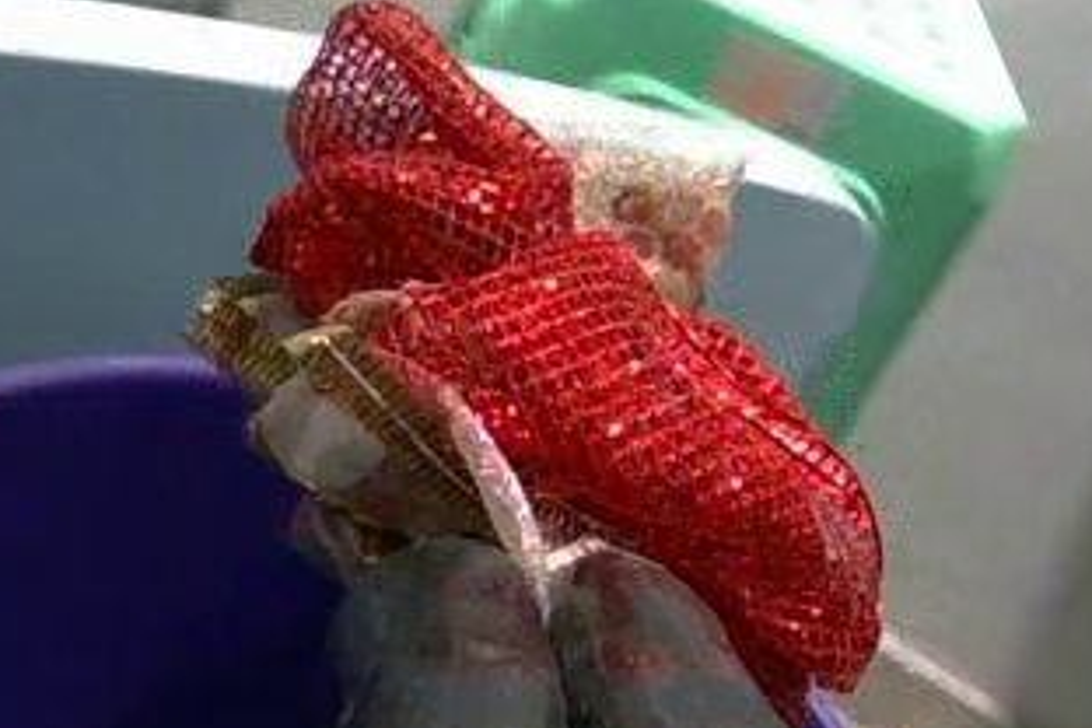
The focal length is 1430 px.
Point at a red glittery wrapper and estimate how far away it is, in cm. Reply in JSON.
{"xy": [638, 421], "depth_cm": 10.5}
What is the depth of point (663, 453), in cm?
10.4
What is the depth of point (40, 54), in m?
0.310
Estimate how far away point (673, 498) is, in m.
0.104
